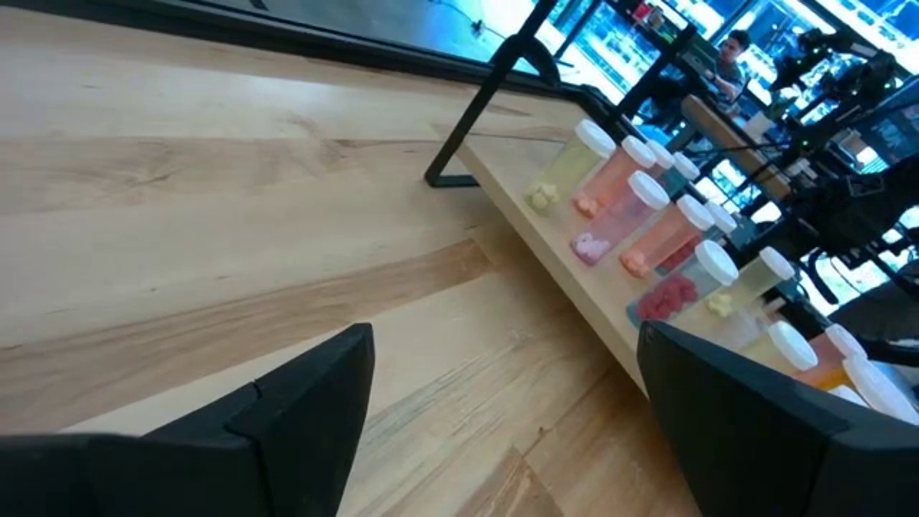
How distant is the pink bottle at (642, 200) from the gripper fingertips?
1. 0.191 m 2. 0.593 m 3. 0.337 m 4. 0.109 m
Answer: 1. 0.191 m
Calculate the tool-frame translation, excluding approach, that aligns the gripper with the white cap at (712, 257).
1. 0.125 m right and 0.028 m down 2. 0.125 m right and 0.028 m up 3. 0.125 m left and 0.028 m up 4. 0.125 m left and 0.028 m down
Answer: 1. 0.125 m right and 0.028 m down
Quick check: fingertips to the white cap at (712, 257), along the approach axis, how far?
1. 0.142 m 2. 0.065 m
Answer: 1. 0.142 m
